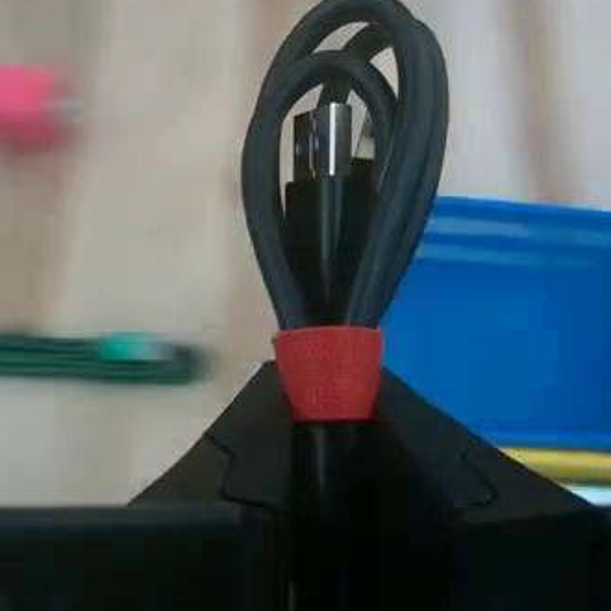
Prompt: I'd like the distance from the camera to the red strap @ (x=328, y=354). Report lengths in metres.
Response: 0.084

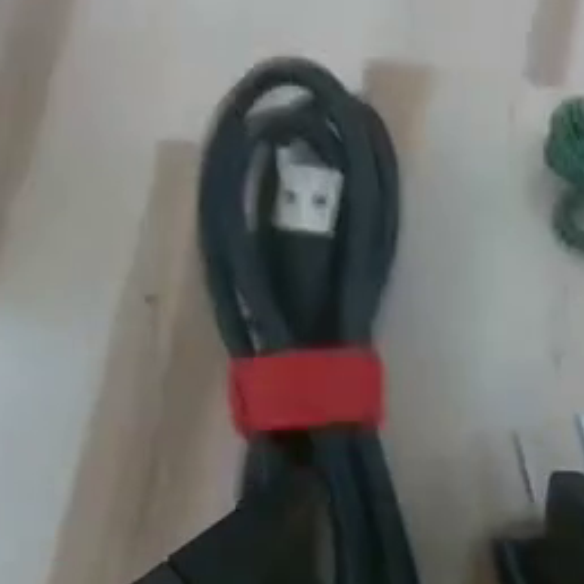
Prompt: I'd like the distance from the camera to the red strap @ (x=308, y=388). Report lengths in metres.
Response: 0.129

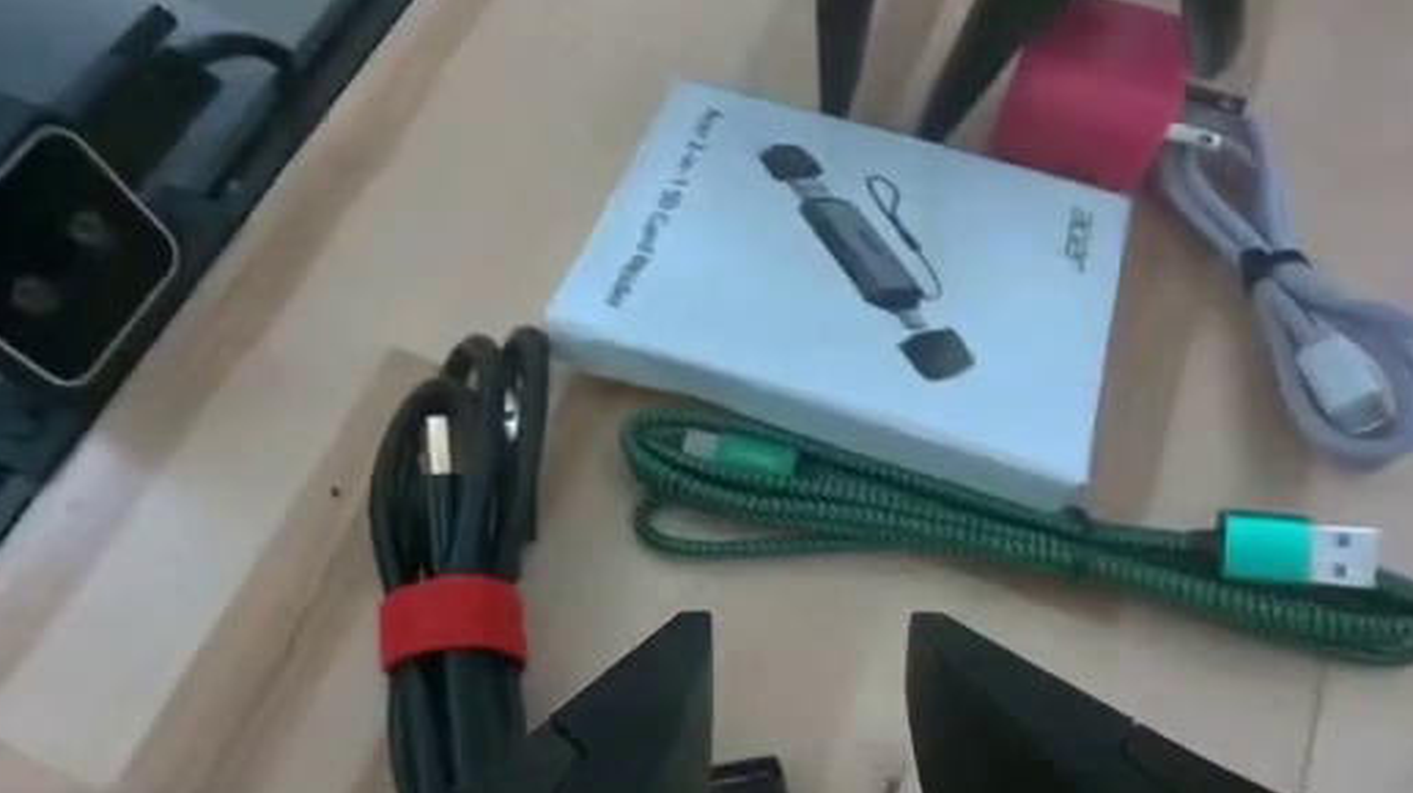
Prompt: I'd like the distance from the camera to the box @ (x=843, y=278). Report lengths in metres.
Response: 0.198

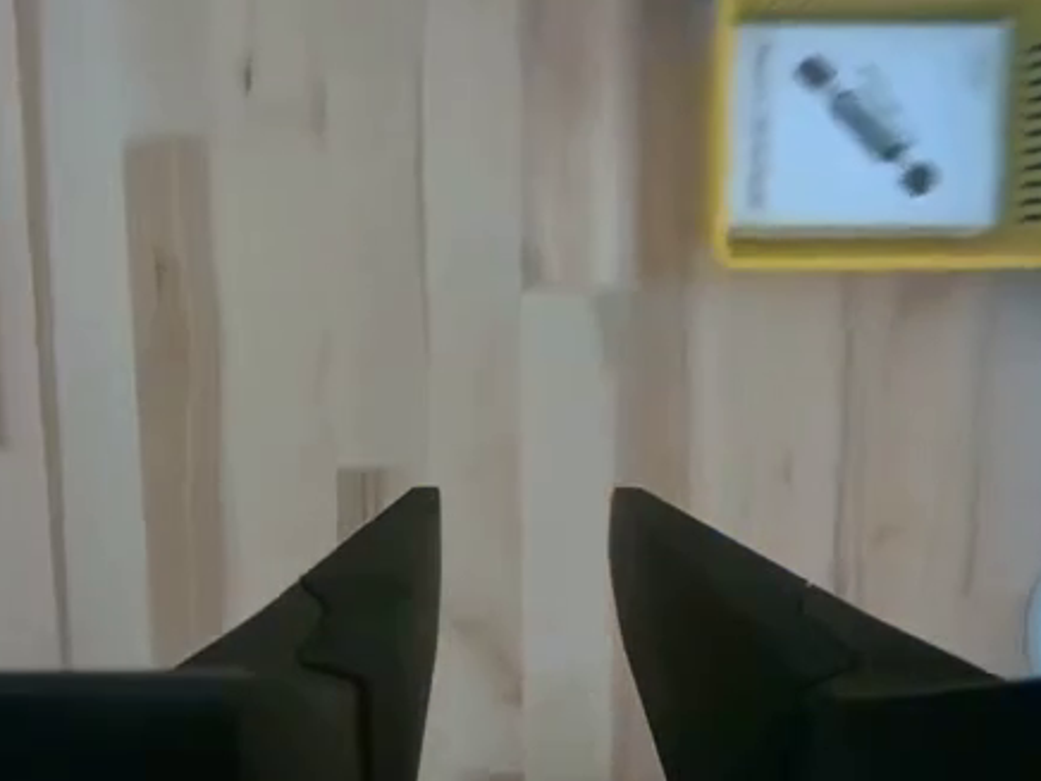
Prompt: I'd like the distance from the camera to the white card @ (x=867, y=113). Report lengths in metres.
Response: 0.322

